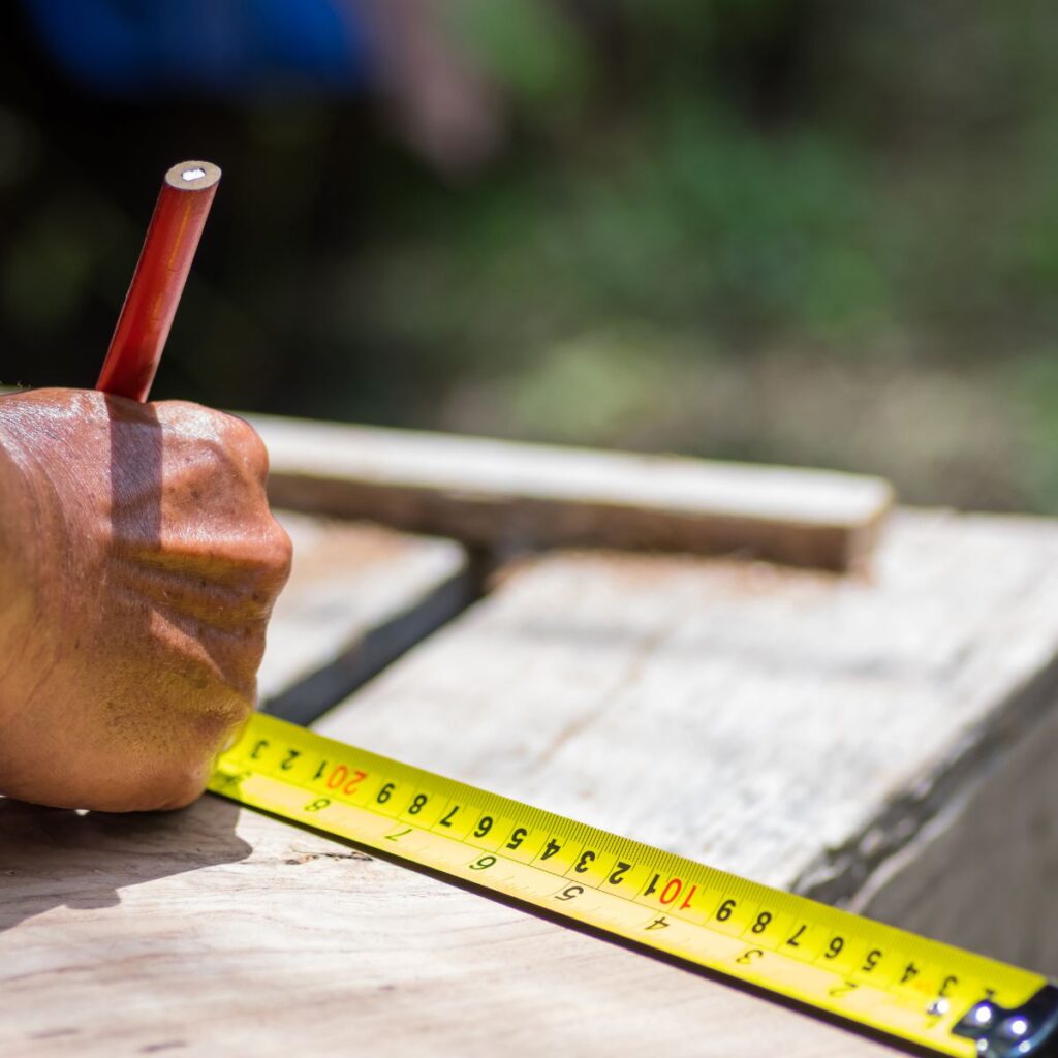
| Distance (the wooden plank at column 573, row 495, the pencil at column 159, row 280) | 0.326 metres |
| range to the pencil at column 159, row 280 | 0.561 metres |
| the wooden plank at column 573, row 495 depth value | 0.861 metres |
| the spot at pixel column 866, row 739 distance from lens | 0.671 metres |
| the spot at pixel column 100, row 493 depth value | 0.548 metres |
| estimated depth of the spot at pixel column 921, row 728 | 0.678 metres |
